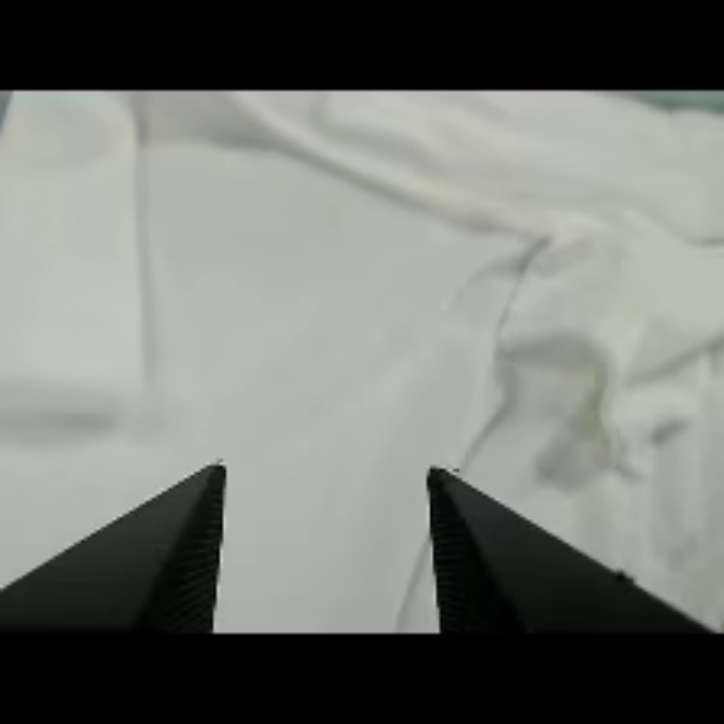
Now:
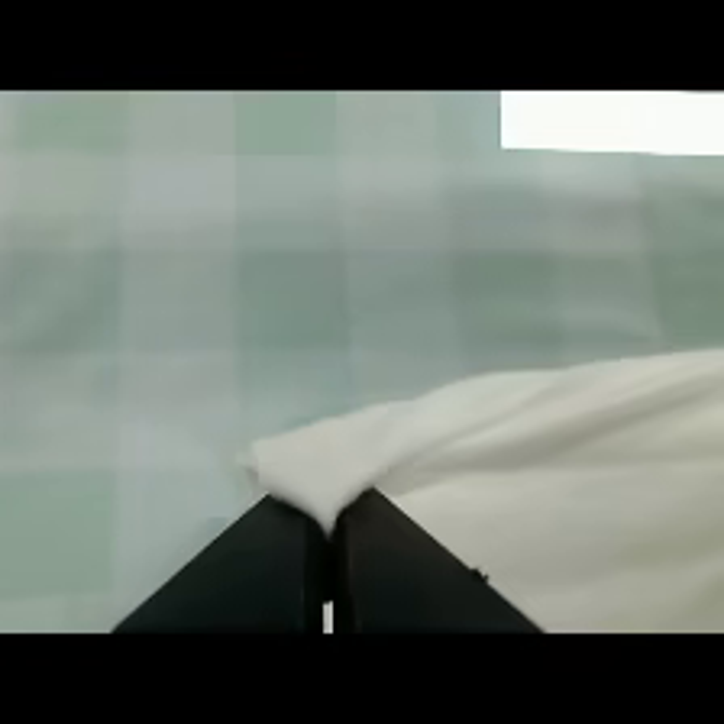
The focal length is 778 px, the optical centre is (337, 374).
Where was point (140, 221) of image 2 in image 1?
out of view
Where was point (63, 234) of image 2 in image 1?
out of view
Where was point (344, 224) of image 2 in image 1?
out of view
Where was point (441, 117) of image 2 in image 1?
out of view
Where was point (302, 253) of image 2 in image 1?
out of view
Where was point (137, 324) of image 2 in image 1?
out of view
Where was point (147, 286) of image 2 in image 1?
out of view
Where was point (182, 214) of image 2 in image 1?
out of view
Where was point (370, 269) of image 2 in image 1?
out of view
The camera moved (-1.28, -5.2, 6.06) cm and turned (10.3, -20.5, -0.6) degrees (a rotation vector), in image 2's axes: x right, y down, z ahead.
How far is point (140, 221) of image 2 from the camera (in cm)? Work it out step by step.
Match in image 1: out of view, so can't triangulate
Depth by eye ≈ 26.9 cm
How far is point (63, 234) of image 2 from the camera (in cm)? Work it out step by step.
Match in image 1: out of view, so can't triangulate
Depth by eye ≈ 26.4 cm
